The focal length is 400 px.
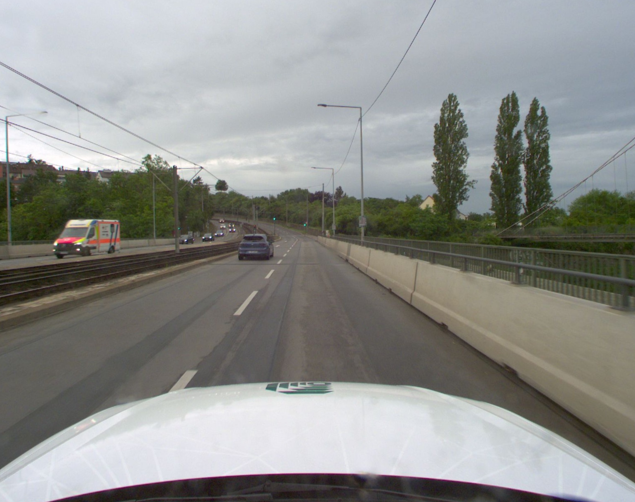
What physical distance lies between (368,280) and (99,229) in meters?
23.8

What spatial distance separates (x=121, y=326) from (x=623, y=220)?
89.1 meters

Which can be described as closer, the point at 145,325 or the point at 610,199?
the point at 145,325

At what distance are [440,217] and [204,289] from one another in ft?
200

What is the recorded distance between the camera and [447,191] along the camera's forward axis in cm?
7438

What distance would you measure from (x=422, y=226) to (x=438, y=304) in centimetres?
6826

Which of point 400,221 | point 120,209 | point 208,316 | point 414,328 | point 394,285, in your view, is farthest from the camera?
point 120,209

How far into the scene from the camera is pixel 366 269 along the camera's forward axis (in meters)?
14.6

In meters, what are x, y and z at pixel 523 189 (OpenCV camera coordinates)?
(37.42, -11.26, 74.95)

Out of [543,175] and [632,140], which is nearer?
[632,140]

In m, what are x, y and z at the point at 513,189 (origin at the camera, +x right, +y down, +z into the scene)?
(35.02, -10.95, 73.50)

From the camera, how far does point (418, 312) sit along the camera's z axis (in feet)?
25.6

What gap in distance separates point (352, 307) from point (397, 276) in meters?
2.23

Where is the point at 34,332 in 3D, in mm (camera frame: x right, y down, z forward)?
(-4494, 1277, 6131)

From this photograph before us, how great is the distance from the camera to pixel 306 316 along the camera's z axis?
733 cm

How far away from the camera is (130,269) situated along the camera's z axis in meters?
17.7

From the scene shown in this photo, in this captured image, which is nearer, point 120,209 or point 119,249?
point 119,249

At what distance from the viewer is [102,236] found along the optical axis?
28169mm

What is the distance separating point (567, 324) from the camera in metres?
3.71

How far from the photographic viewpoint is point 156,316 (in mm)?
7347

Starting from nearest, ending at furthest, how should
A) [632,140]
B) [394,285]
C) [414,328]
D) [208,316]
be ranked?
[414,328] < [208,316] < [394,285] < [632,140]

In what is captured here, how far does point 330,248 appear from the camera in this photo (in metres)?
33.2

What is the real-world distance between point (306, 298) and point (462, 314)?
427 cm
